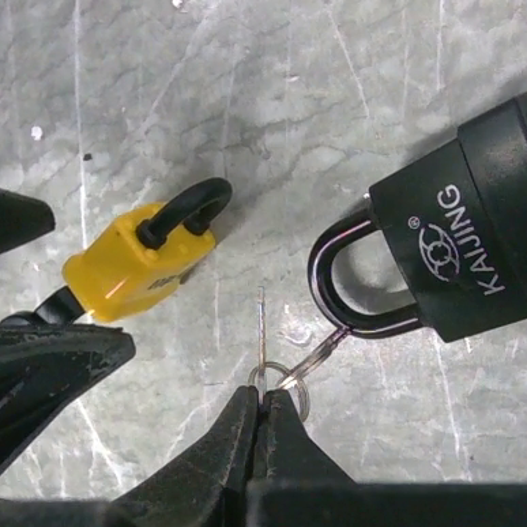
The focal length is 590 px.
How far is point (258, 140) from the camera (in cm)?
20.9
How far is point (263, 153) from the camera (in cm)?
21.0
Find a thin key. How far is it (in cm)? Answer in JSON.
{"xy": [323, 350], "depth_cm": 22.5}
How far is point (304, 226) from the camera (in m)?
0.212
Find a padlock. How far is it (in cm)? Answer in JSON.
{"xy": [480, 214], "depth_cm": 15.3}
